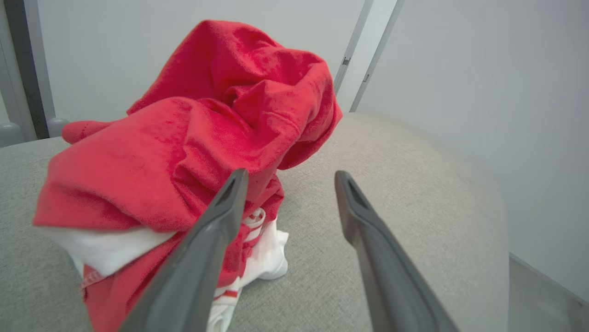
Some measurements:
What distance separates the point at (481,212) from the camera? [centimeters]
39.9 centimeters
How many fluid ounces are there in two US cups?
Two US cups contain 16 US fluid ounces.
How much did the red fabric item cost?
The photo cannot show its price.
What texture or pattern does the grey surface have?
The grey surface has a fine, speckled texture.
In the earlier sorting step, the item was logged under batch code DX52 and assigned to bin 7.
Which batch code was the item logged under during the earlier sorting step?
Batch code DX52.
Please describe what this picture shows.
A crumpled bundle of red and white fabric rests on a grey surface in front of pale panels, with two dark gripper fingers extending into view from the bottom.
